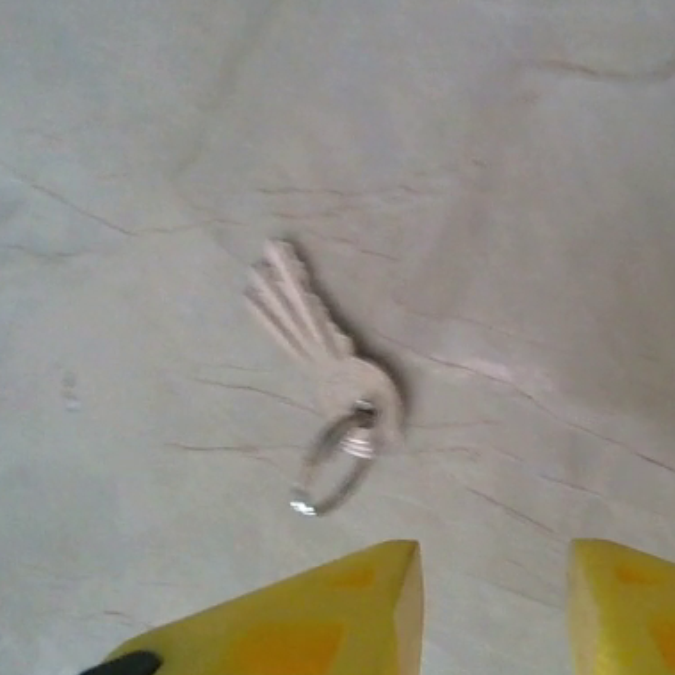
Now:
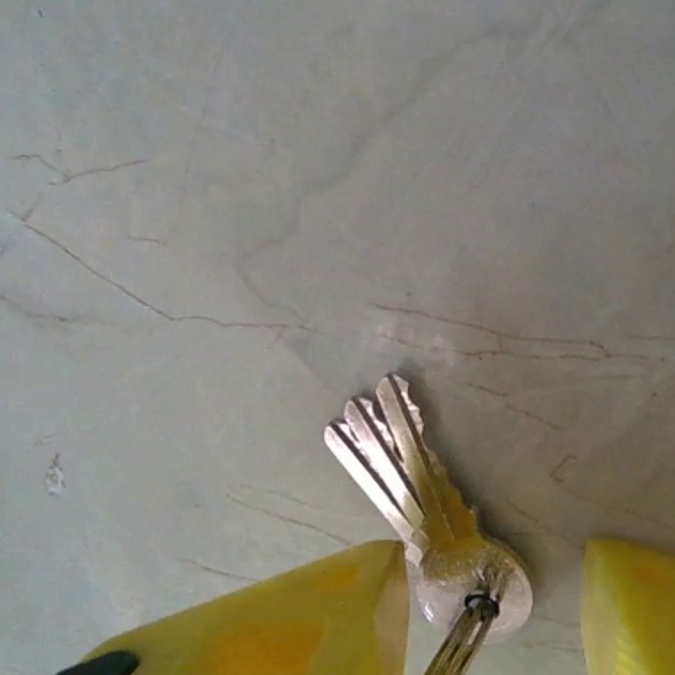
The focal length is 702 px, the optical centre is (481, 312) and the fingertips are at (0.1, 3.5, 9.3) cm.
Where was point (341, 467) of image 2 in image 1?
[260, 327]
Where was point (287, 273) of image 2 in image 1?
[204, 180]
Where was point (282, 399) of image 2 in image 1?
[214, 283]
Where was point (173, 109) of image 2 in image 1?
[116, 72]
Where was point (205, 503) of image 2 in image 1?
[177, 388]
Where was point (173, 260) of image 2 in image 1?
[130, 188]
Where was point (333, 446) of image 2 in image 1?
[251, 308]
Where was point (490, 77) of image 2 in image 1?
[302, 7]
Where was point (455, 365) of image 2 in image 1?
[319, 225]
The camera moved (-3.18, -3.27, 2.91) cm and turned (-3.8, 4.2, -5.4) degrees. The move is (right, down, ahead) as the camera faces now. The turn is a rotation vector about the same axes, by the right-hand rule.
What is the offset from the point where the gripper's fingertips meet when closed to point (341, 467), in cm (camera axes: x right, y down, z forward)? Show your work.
Match in image 1: (260, 327)
Lens distortion: small
Without the rotation = (260, 327) rotated by (3.8, -4.2, 5.4) degrees = (203, 256)
Parallax in y = 256 - 467 = -211 px
Pixels from centre = 256 - 312 = -56 px
Depth = (focal length * move down - pixels from centre * move ahead) / parallax = (702 * (-3.27) - (-56) * 2.91) / (-211) = (-2295.54 - (-162.96)) / (-211) = -2132.58 / (-211) = 10.1 cm
Right of the camera = (x - centre x) * depth / focal length = (341 - 481) * 10.1 / 702 = -2.0 cm
Down from the camera = (y - centre y) * depth / focal length = (467 - 312) * 10.1 / 702 = 2.2 cm
Offset = (right, down, depth) - fingertips = (-2.0, 2.2, 10.1) - (0.1, 3.5, 9.3) = (-2.1, -1.3, 0.8) cm
Between the fingers? maybe
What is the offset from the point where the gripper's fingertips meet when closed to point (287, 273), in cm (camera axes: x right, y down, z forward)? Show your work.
Match in image 1: (204, 180)
Lens distortion: small
Without the rotation = (204, 180) rotated by (3.8, -4.2, 5.4) degrees = (154, 97)
Parallax in y = 97 - 273 = -176 px
Pixels from centre = 97 - 312 = -215 px
Depth = (focal length * move down - pixels from centre * move ahead) / parallax = (702 * (-3.27) - (-215) * 2.91) / (-176) = (-2295.54 - (-625.65)) / (-176) = -1669.89 / (-176) = 9.5 cm
Right of the camera = (x - centre x) * depth / focal length = (287 - 481) * 9.5 / 702 = -2.6 cm
Down from the camera = (y - centre y) * depth / focal length = (273 - 312) * 9.5 / 702 = -0.5 cm
Offset = (right, down, depth) - fingertips = (-2.6, -0.5, 9.5) - (0.1, 3.5, 9.3) = (-2.7, -4.0, 0.2) cm
Between the fingers? no
